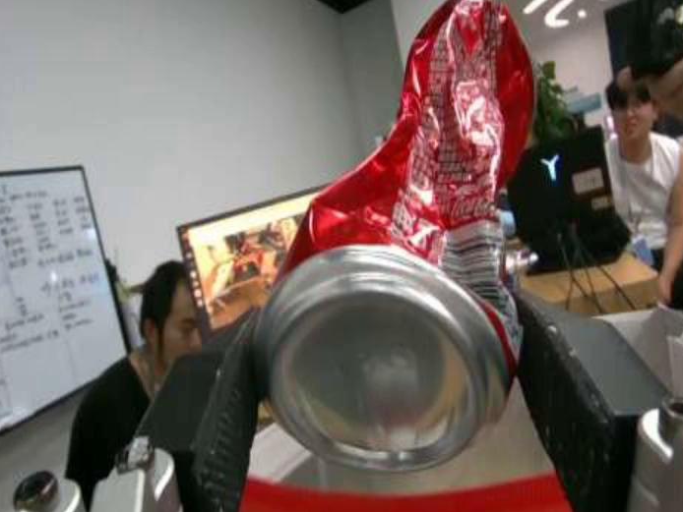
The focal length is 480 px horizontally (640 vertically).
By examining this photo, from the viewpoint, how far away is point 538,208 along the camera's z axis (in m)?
1.769

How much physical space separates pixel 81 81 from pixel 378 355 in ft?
10.353

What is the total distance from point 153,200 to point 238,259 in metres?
1.960

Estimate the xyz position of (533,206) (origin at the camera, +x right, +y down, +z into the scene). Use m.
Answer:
(0.713, -0.135, 1.780)

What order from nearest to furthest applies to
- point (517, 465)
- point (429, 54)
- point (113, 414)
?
1. point (429, 54)
2. point (517, 465)
3. point (113, 414)

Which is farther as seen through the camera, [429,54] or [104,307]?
[104,307]

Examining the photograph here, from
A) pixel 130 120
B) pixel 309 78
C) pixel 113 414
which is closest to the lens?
pixel 113 414

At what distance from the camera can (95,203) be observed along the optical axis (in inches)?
107.49

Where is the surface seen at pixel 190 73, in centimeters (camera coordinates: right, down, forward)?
(-112.1, -101.5, 361.0)

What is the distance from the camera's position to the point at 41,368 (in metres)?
2.248

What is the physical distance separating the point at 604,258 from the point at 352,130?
4.668 metres

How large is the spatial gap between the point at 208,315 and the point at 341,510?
1.187m

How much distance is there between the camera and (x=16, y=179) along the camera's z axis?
226.4 centimetres

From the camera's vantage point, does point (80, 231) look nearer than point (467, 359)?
No

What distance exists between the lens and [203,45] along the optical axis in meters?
3.797

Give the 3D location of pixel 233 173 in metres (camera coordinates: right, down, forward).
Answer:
(-0.870, -0.496, 3.908)

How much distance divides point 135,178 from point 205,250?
1917mm

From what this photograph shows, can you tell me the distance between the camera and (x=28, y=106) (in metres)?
2.469

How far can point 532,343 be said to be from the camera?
104 millimetres

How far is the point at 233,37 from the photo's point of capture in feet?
13.628

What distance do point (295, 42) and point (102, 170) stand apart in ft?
9.410

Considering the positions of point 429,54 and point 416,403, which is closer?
point 416,403

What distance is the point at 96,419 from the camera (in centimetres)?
146.5
